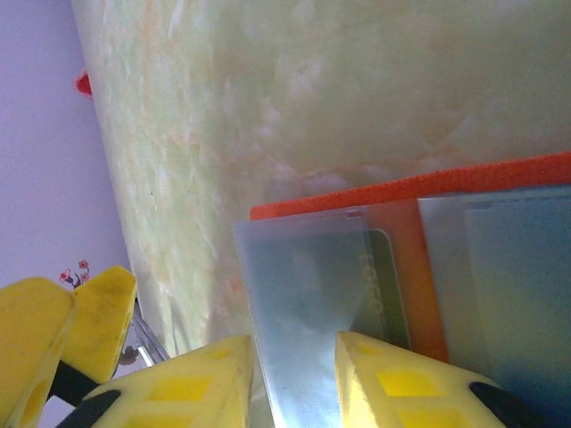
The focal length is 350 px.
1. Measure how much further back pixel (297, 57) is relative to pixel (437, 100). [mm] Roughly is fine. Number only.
32
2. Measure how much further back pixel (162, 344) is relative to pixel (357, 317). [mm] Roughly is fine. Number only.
293
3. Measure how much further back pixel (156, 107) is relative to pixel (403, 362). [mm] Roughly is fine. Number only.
148
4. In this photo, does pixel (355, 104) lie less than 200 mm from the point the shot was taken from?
yes
